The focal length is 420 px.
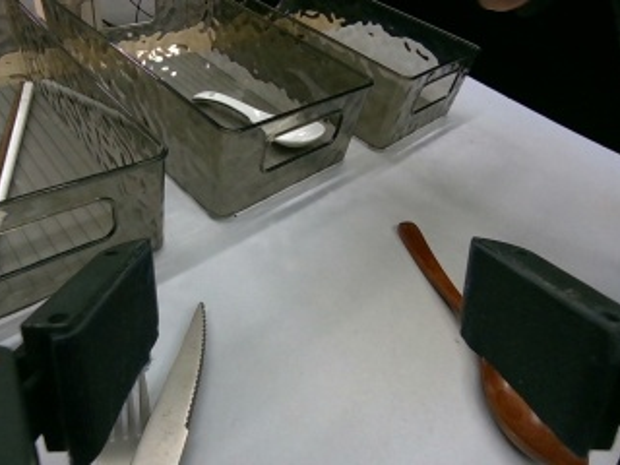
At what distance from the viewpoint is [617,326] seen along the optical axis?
66 millimetres

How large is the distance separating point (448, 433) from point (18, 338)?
233 mm

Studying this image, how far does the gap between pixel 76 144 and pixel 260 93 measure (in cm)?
18.9

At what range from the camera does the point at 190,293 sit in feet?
0.82

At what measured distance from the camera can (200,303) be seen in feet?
0.78

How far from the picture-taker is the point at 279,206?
325 millimetres

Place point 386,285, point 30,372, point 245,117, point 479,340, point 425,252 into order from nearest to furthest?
point 30,372, point 479,340, point 386,285, point 425,252, point 245,117

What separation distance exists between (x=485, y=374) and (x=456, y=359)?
2.0cm

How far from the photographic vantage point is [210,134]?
257 mm

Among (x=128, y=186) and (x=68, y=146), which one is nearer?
(x=128, y=186)

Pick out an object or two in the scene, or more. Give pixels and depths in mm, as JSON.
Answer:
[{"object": "brown wooden spoon", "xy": [438, 281], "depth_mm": 300}, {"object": "serrated knife", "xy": [177, 398], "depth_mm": 202}]

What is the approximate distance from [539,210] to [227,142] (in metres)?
0.30

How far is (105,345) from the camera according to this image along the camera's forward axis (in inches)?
2.78

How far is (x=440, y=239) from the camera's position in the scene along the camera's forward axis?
0.34 metres

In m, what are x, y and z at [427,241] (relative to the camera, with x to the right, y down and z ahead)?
(0.091, 0.007, 0.338)

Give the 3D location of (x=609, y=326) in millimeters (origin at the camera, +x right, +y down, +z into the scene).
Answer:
(45, 14, 66)

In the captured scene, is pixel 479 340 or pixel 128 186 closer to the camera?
pixel 479 340

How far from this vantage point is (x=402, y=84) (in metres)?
0.36
